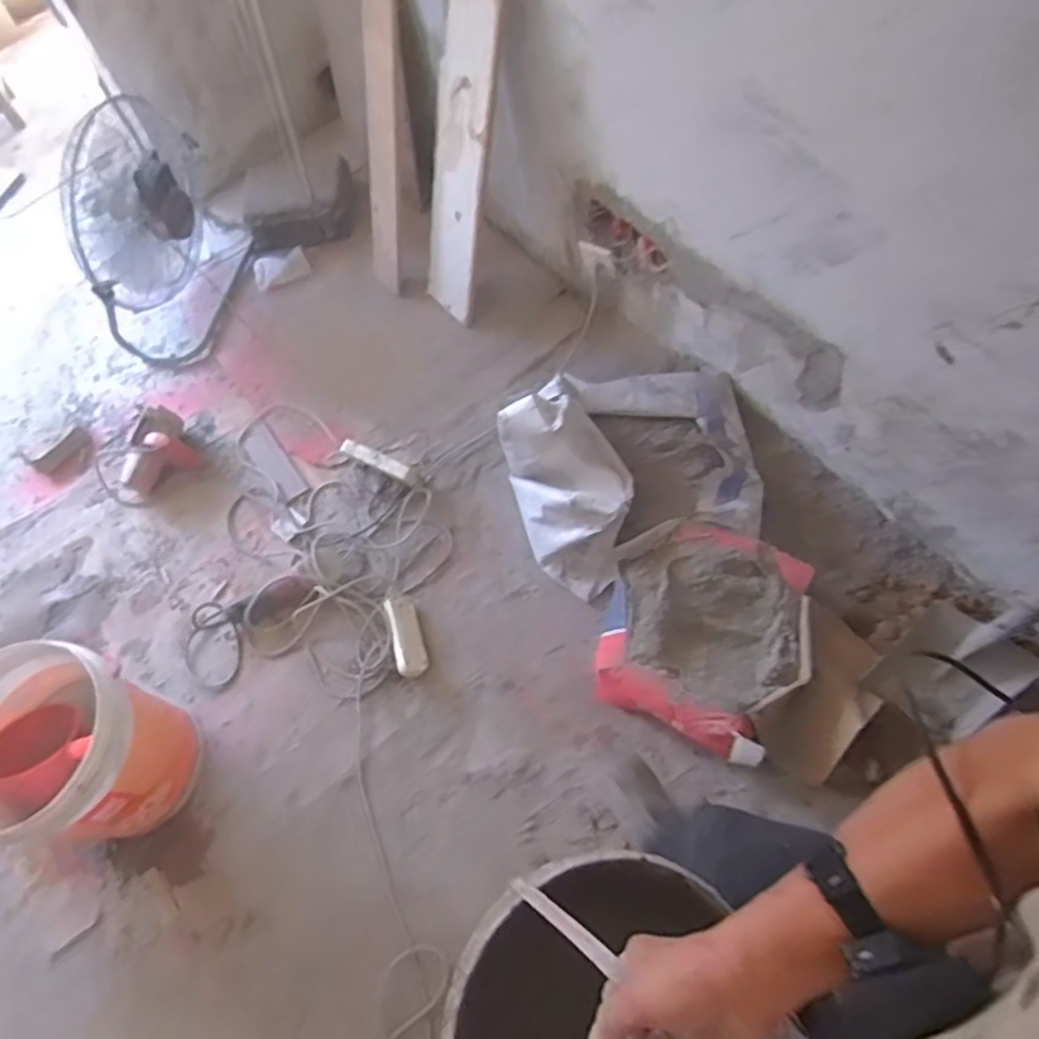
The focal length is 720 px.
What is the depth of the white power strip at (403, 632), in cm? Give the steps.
Endpoints: (398, 596), (415, 678)
Real size: about 17.2 cm
Size in the image = sqrt((415 - 398)^2 + (678 - 596)^2) = 84 px
Distance = focal length * real size / size in the image = 720 * 17.2 / 84 = 147.4 cm
